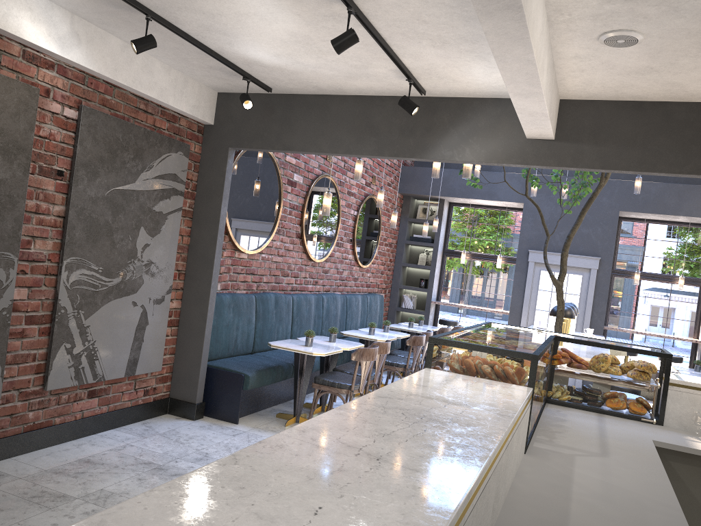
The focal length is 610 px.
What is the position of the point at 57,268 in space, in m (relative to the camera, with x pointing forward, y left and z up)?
(4.28, 2.07, 0.00)

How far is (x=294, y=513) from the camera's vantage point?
1068 millimetres

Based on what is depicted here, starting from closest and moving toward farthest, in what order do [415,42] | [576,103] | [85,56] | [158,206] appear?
[415,42] → [85,56] → [576,103] → [158,206]

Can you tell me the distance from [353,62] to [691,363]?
849 cm

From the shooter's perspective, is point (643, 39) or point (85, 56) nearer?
point (643, 39)

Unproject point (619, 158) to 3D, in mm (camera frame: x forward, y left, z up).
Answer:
(4306, -1906, 781)

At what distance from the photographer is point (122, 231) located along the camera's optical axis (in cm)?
476

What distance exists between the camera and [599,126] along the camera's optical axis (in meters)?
4.36

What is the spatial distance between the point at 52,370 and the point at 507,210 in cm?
866

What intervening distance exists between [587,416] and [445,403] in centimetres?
202

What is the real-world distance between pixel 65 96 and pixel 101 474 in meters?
2.57

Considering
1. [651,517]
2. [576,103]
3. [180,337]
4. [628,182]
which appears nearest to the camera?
[651,517]

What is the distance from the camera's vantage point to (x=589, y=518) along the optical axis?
2048 mm

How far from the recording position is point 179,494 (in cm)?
108

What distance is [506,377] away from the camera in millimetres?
2785

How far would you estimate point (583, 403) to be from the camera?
396cm

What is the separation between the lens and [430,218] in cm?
1163

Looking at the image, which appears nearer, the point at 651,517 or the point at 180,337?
the point at 651,517

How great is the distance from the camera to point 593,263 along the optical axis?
9.83m

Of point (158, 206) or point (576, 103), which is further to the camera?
point (158, 206)

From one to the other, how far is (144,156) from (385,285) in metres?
6.73

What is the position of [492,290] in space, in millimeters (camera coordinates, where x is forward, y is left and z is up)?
(11199, -2620, -393)

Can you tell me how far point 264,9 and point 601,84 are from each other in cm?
225
